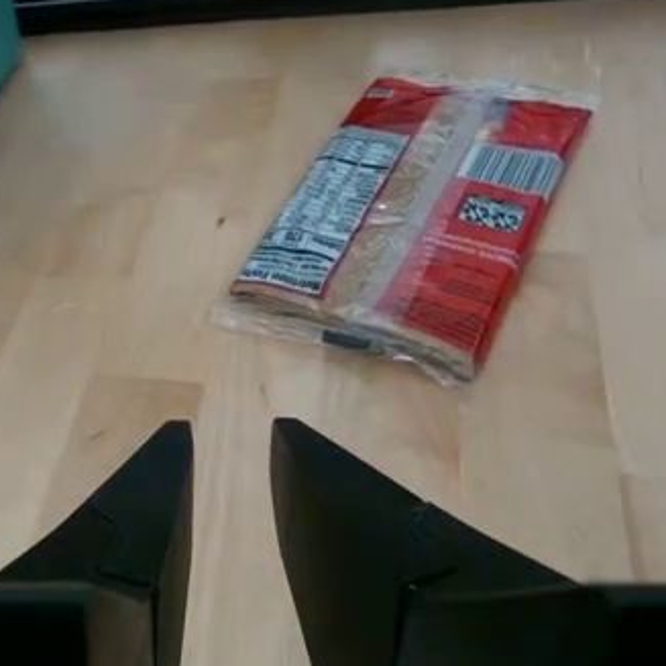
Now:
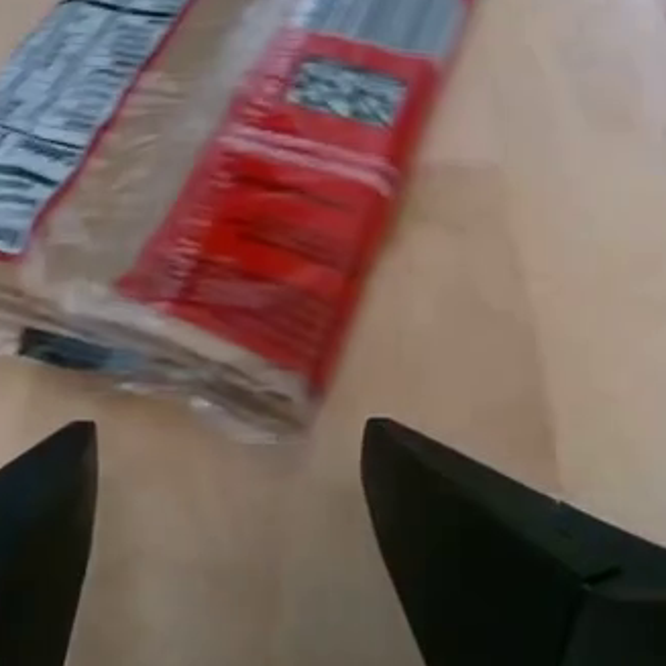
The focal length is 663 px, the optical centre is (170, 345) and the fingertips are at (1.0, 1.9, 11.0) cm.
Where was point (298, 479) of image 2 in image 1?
[469, 403]
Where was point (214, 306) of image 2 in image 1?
[424, 320]
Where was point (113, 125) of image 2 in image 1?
[361, 229]
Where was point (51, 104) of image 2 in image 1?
[325, 218]
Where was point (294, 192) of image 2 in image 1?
[463, 266]
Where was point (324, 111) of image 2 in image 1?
[480, 224]
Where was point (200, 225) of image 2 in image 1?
[414, 281]
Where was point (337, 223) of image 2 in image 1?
[487, 282]
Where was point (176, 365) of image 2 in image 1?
[405, 348]
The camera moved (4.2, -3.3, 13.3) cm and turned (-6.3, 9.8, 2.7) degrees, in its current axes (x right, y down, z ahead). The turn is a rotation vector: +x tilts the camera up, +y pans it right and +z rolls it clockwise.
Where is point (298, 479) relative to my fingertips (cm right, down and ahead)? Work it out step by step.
Match in image 1: (469, 403)
Lens distortion: small
Corrected for the turn = (469, 403) rotated by (6.3, -9.8, -2.7) degrees = (341, 318)
Parallax in y = 318 - 479 = -161 px
Pixels from centre = 318 - 345 = -27 px
Depth = (focal length · move down - pixels from centre · move ahead) / parallax = (663 · (-3.3) - (-27) · 13.3) / (-161) = (-2187.9 - (-359.1)) / (-161) = -1828.8 / (-161) = 11.4 cm
Right of the camera = (x - centre x) · depth / focal length = (298 - 170) · 11.4 / 663 = 2.2 cm
Down from the camera = (y - centre y) · depth / focal length = (479 - 345) · 11.4 / 663 = 2.3 cm
From the fingertips = (right, down, depth) - fingertips = (2.2, 2.3, 11.4) - (1.0, 1.9, 11.0) = (1.2, 0.4, 0.4) cm
Is that point where the fingertips would close? yes
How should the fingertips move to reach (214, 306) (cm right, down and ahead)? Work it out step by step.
Match in image 1: (424, 320)
Lens distortion: small
Corrected for the turn = (424, 320) rotated by (6.3, -9.8, -2.7) degrees = (300, 240)
Parallax in x = 300 - 214 = 86 px
Pixels from centre = 300 - 170 = 130 px
Depth = (focal length · move right - pixels from centre · move ahead) / parallax = (663 · 4.2 - 130 · 13.3) / 86 = (2784.6 - 1729) / 86 = 1055.6 / 86 = 12.3 cm
Right of the camera = (x - centre x) · depth / focal length = (214 - 170) · 12.3 / 663 = 0.8 cm
Down from the camera = (y - centre y) · depth / focal length = (306 - 345) · 12.3 / 663 = -0.7 cm
From the fingertips = (right, down, depth) - fingertips = (0.8, -0.7, 12.3) - (1.0, 1.9, 11.0) = (-0.2, -2.6, 1.3) cm
Is that point where the fingertips would close? no
